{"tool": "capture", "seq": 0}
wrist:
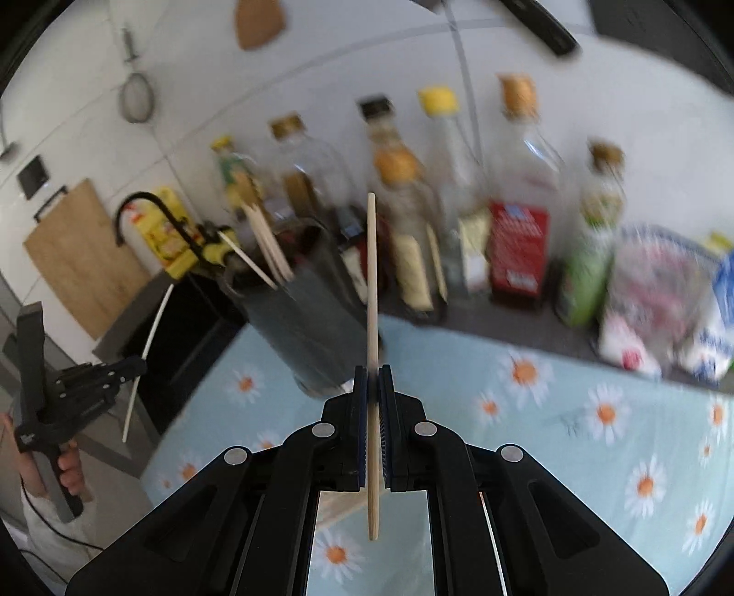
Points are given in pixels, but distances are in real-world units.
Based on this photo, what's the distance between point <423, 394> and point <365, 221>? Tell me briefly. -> Around 20.4 cm, point to point.
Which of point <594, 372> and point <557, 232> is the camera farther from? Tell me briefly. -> That's point <557, 232>.
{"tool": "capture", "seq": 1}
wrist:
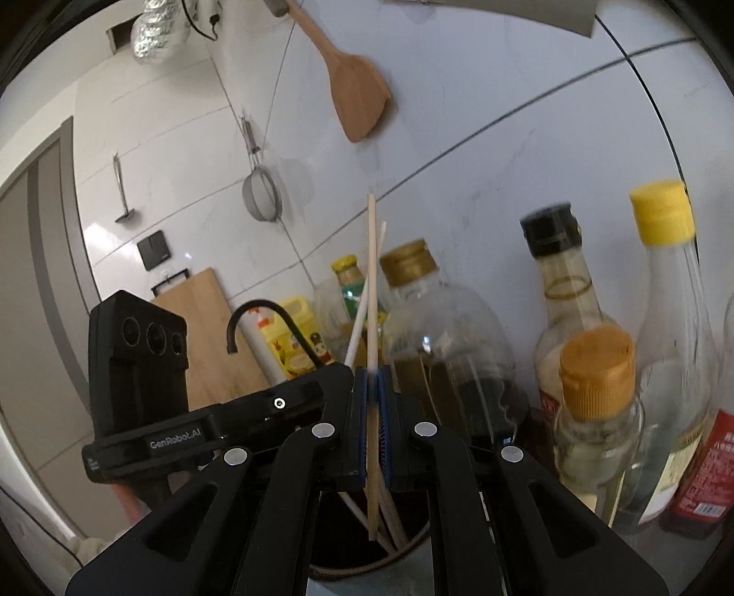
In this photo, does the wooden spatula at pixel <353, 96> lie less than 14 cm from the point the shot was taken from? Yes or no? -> No
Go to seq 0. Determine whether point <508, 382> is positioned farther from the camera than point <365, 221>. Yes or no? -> No
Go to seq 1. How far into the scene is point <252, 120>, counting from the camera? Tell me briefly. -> I'd estimate 56.2 cm.
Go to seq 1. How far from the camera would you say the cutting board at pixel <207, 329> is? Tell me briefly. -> It's roughly 65.3 cm from the lens.
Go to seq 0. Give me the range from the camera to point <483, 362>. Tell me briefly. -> 27.7 cm.
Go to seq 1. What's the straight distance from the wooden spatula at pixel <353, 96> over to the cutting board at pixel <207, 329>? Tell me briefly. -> The distance is about 64.5 cm.
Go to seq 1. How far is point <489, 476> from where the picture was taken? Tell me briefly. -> It's 6.3 cm away.
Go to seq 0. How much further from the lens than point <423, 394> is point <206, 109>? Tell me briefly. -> Point <206, 109> is farther by 10.1 cm.
